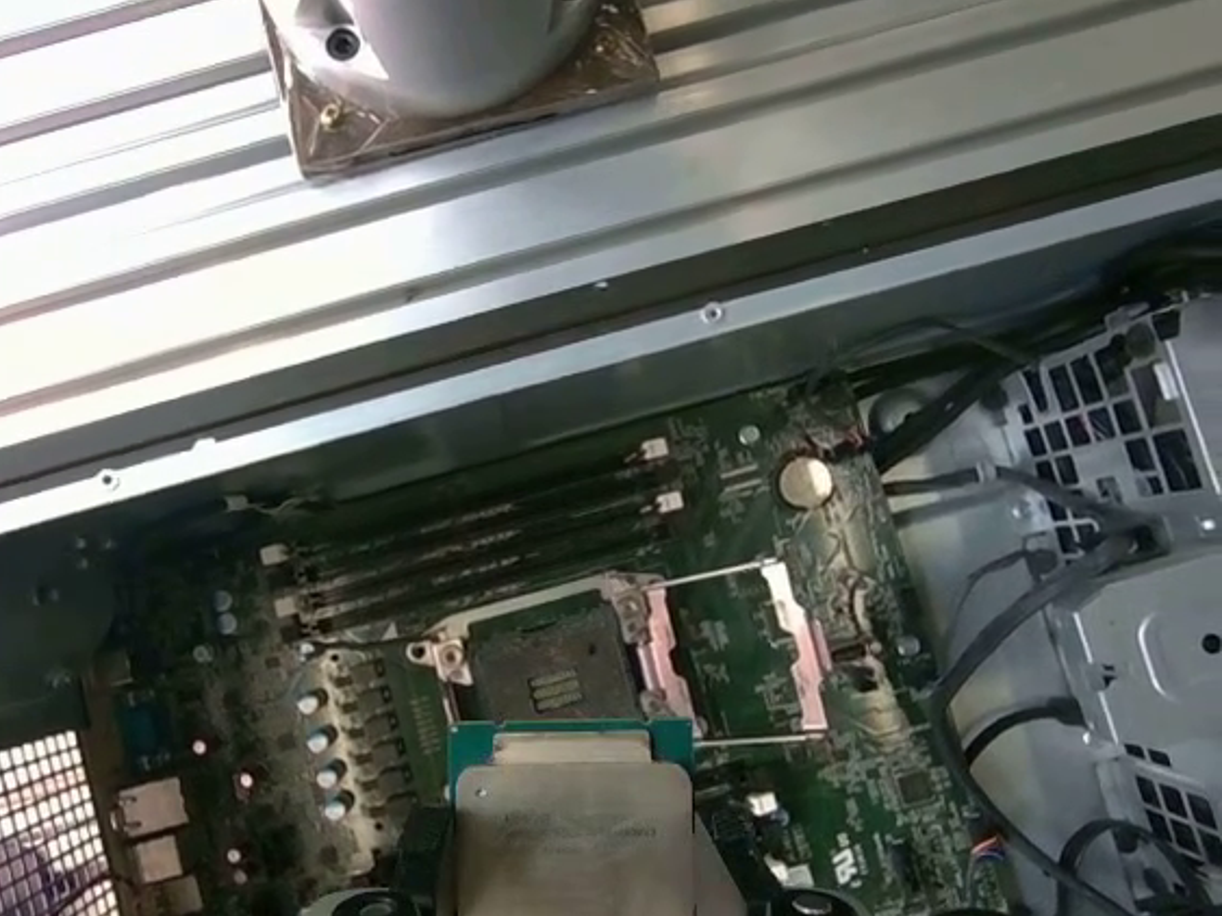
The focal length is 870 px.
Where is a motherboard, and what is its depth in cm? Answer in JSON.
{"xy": [693, 563], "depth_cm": 33.3}
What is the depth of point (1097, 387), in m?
0.290
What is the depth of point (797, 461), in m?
0.330
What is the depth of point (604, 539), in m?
0.332
